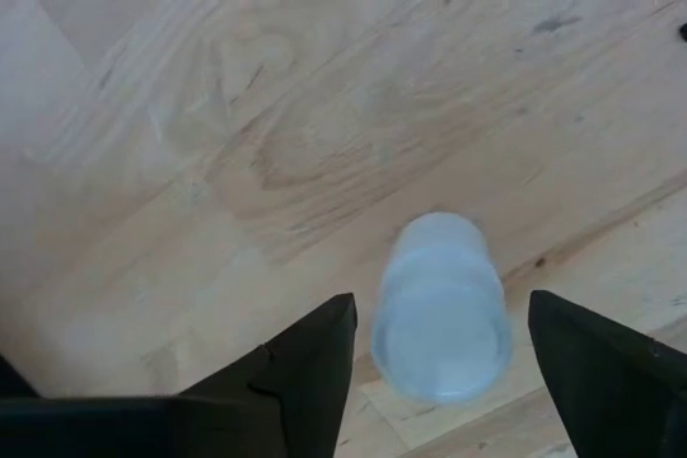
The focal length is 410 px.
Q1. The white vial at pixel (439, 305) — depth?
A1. 9.5 cm

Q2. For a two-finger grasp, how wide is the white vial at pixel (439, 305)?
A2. 3.2 cm

